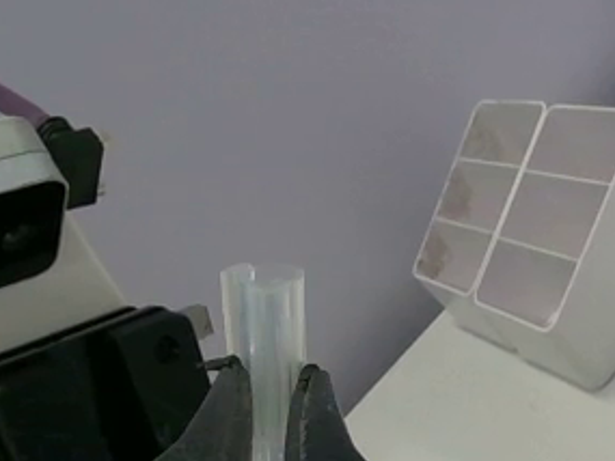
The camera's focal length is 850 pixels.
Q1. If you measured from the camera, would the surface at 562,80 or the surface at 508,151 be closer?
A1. The surface at 508,151.

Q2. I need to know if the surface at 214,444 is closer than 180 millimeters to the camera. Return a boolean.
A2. True

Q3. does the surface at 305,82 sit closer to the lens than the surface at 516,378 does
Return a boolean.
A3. False

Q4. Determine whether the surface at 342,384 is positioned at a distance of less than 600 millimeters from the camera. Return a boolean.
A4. False

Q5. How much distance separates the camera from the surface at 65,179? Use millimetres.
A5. About 219 millimeters.

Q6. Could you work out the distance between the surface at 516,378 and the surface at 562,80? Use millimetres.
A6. About 347 millimeters.

